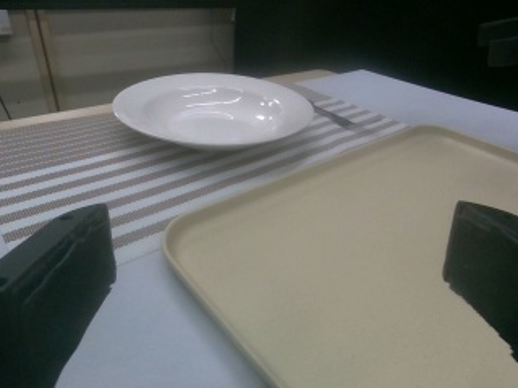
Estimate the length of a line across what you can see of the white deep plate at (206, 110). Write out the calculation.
True size ≈ 20.4 cm
Opposite edges: (114, 111), (311, 111)
Apparent size = 311 - 114 = 197 px
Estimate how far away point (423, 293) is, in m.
0.215
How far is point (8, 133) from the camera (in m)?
0.367
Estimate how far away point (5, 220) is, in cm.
24.9
